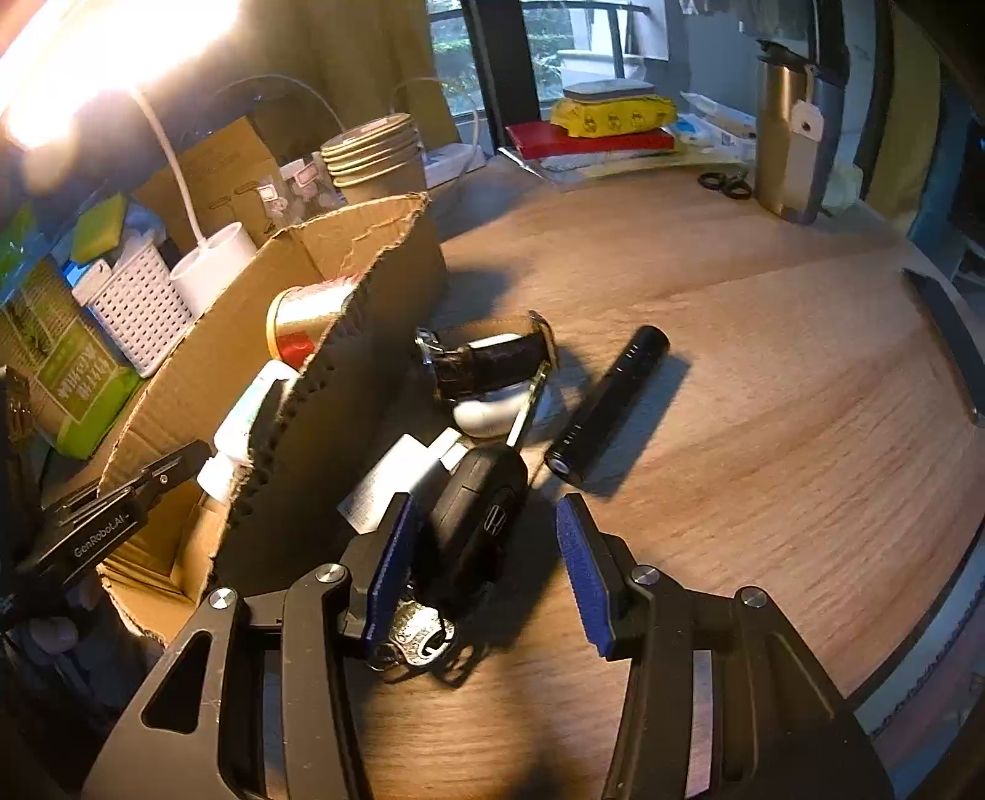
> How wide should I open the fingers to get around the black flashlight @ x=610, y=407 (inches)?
0.8 in
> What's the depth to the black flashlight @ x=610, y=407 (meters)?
0.156 m
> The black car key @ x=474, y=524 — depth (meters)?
0.123 m
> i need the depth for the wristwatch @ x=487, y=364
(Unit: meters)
0.161 m
